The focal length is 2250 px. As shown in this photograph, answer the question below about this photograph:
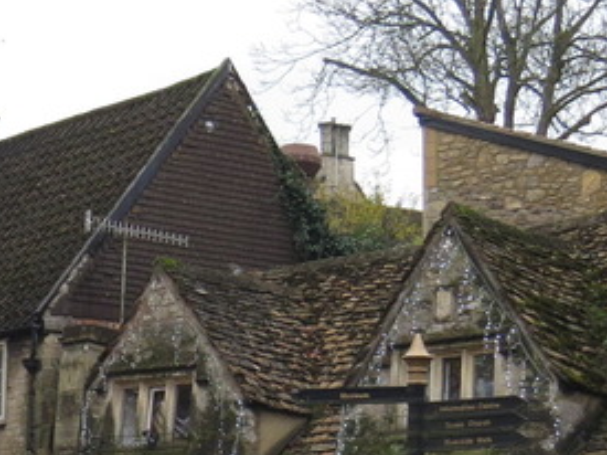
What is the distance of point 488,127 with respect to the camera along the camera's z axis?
108 ft

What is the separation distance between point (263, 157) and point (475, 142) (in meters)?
5.02

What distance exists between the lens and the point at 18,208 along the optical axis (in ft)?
121

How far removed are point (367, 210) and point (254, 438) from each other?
73.5 ft

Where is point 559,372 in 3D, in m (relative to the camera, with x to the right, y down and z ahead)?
(2.86, 1.62, 25.17)

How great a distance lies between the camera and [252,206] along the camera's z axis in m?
36.7

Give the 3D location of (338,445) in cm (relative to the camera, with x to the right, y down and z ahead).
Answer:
(43, 267, 2765)

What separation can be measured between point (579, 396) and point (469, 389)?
68.1 inches

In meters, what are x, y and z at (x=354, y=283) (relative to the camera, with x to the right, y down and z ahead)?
(0.72, 0.80, 31.85)

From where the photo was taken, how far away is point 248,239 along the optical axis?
36.4m

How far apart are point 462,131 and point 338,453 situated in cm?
735

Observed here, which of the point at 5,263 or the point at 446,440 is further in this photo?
the point at 5,263

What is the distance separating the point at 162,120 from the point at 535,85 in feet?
29.7

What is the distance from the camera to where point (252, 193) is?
36.7 m

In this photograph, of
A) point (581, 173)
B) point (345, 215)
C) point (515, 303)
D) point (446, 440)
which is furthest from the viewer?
point (345, 215)

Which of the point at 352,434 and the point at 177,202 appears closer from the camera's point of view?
the point at 352,434

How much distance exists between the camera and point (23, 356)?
33.2 meters

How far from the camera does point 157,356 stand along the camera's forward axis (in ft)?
99.3

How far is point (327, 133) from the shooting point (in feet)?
192

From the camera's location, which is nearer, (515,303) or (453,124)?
(515,303)

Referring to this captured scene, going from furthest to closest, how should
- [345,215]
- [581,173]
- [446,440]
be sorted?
1. [345,215]
2. [581,173]
3. [446,440]

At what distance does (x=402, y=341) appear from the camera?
89.9ft

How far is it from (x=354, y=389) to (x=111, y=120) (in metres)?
16.9
